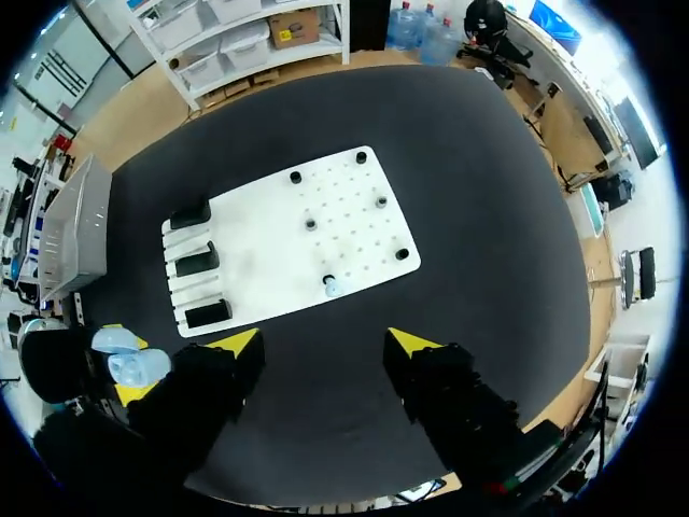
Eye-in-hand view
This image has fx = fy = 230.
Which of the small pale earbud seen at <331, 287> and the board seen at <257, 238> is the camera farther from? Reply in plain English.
The board, I'd say.

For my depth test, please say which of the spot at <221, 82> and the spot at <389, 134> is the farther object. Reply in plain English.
The spot at <221, 82> is further away.

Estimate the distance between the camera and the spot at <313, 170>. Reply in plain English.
The spot at <313, 170> sits about 0.253 metres away.

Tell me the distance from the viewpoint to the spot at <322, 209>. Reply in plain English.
Estimated at 0.245 metres.

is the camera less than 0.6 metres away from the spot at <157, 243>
Yep.

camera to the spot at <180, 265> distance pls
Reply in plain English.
0.215 metres.

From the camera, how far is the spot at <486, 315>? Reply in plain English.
Roughly 0.222 metres from the viewpoint.

